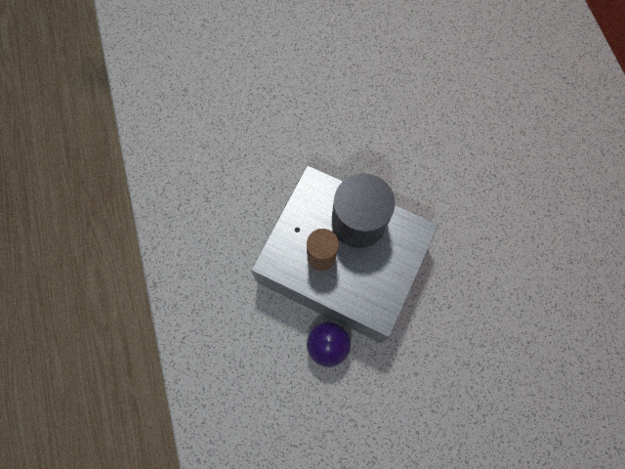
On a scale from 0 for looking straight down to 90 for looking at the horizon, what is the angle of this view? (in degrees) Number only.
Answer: 17
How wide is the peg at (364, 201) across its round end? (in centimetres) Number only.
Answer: 5.3
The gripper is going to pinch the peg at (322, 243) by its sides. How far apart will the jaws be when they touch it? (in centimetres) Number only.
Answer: 2.7
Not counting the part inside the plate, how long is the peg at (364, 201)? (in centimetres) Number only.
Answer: 5.4
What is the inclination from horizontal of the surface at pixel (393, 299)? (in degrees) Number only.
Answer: 0
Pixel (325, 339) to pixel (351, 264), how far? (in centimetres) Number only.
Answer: 7.4
